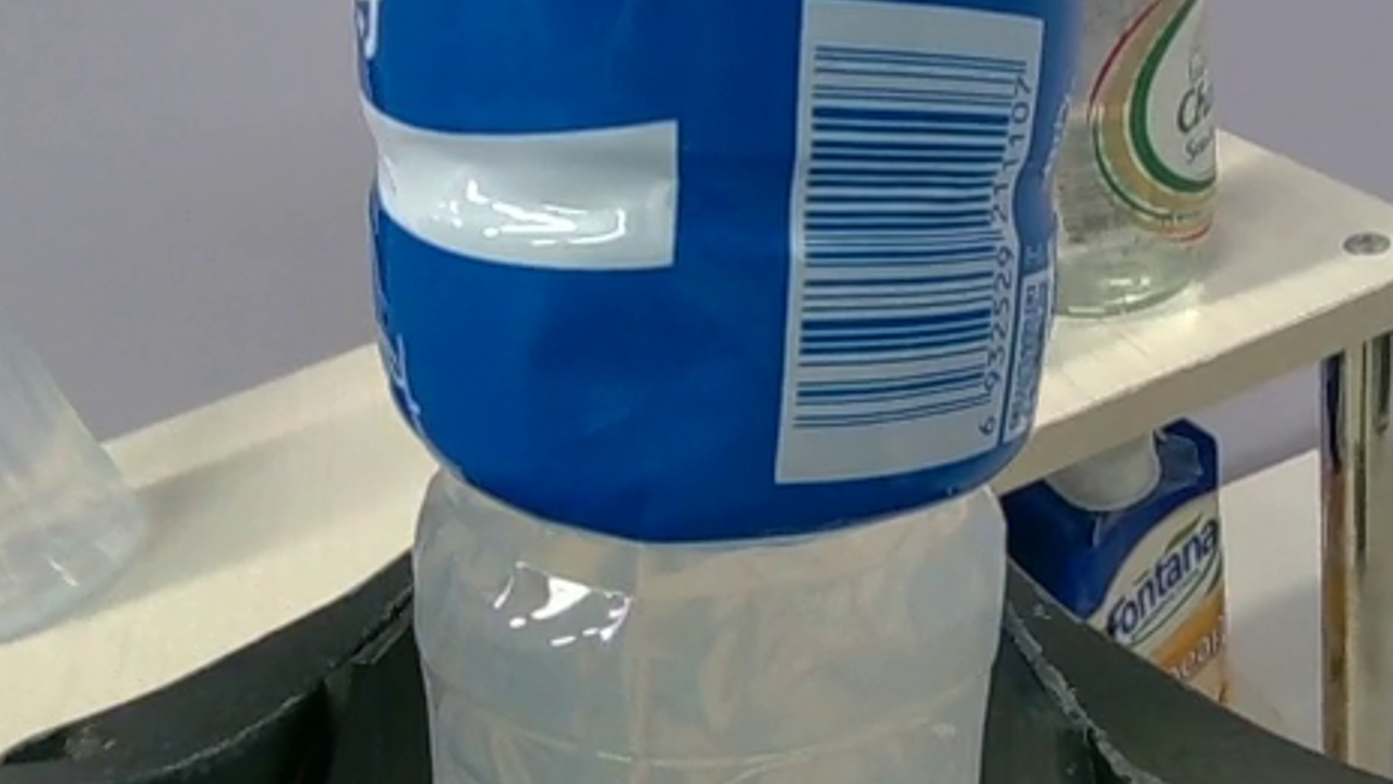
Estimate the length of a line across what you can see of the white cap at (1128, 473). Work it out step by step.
True span ≈ 3.0 cm
Edges: (1069, 498), (1160, 460)
Span in the image = √((1160 - 1069)² + (498 - 460)²) = 99 px
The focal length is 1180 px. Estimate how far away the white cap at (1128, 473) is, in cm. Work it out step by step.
Depth = focal length · true span / span in the image = 1180 · 3.0 / 99 = 35.8 cm
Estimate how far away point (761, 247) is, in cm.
7.8
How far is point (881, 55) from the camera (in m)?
0.08
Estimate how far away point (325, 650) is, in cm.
9.6
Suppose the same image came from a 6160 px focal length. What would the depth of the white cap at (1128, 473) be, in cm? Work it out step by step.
Depth = focal length · true span / span in the image = 6160 · 3.0 / 99 = 186.7 cm
